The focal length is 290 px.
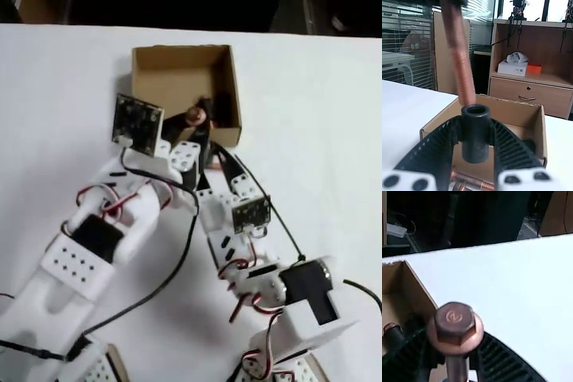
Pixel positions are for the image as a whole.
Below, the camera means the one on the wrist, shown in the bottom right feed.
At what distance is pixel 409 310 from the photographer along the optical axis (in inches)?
13.91

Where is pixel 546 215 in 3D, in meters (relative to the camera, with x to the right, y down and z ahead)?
(0.378, -0.386, 1.606)

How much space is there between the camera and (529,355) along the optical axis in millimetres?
350

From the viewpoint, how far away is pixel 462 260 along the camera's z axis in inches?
17.94

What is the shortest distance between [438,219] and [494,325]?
1134 mm

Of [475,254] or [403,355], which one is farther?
[475,254]

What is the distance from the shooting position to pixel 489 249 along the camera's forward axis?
0.499 metres

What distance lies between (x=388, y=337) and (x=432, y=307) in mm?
57

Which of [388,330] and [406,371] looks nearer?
[406,371]

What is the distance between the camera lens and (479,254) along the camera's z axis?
0.480 m

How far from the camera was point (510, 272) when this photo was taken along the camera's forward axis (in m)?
0.464

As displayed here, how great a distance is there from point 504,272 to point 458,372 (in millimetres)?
346

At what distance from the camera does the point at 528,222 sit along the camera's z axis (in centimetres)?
174.4

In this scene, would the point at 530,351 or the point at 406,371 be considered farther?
the point at 530,351

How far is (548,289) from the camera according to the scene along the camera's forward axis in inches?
17.80

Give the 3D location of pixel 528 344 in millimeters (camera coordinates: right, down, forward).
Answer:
(62, 71, 363)

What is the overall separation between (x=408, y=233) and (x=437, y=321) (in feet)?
4.311
